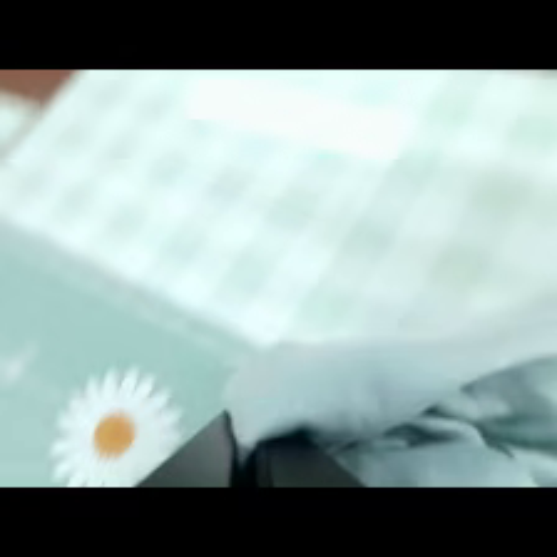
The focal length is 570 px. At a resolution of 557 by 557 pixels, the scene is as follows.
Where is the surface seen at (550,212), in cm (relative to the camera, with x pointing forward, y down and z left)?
(45.2, -7.7, -24.4)

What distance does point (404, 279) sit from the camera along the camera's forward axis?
46.4 cm

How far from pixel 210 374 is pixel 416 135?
11.47 inches

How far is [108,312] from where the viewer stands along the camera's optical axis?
21.53 inches

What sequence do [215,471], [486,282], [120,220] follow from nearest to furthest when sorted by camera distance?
1. [215,471]
2. [486,282]
3. [120,220]

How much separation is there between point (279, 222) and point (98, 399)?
9.16 inches

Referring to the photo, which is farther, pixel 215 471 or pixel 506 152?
pixel 506 152

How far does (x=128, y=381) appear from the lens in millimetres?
507

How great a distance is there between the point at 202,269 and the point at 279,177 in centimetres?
12.3

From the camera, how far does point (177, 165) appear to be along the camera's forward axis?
60.0 cm

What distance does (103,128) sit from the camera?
0.65 m

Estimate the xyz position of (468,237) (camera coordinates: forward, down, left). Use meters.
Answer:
(0.466, -0.060, -0.185)

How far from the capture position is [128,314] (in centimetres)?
54.0

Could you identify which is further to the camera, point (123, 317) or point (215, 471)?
point (123, 317)

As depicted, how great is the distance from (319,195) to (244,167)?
0.09 meters

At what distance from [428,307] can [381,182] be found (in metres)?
0.14

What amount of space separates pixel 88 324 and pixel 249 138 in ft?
0.82

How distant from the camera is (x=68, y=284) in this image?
22.62 inches

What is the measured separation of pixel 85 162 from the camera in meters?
0.64

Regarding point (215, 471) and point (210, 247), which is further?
point (210, 247)

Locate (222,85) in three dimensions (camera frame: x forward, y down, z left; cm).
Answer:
(63.1, -24.9, 2.1)

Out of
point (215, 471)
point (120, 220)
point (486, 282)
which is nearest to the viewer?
point (215, 471)

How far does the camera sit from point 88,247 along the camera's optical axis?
1.922 ft
